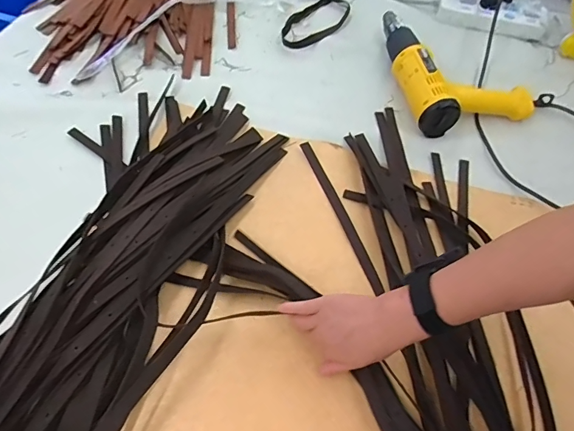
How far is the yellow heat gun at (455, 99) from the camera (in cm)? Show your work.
Endpoints: (382, 24), (534, 111)
Physical size ≈ 30.5 cm
Apparent size = sqrt((534 - 382)^2 + (111 - 24)^2) = 175 px
Focal length ≈ 430 px
Distance from the camera = focal length * physical size / apparent size = 430 * 30.5 / 175 = 74.9 cm
